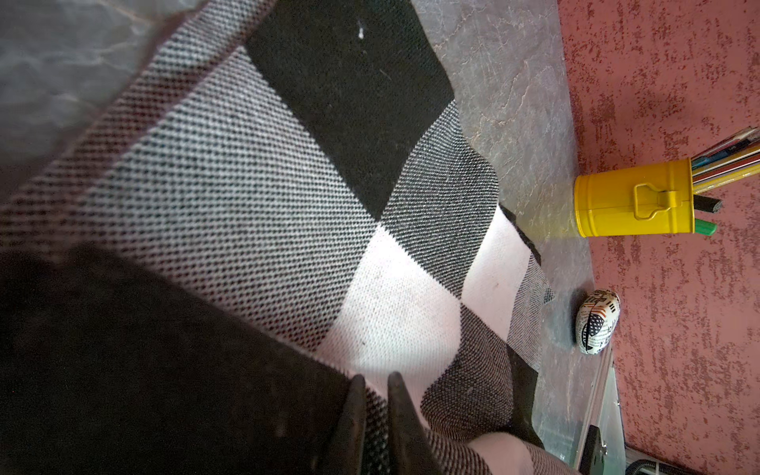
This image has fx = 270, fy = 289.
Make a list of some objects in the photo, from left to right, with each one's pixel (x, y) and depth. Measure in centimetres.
checkered cloth: [306, 170], 9.7 cm
white patterned computer mouse: [597, 318], 33.9 cm
yellow metal bucket: [657, 198], 32.9 cm

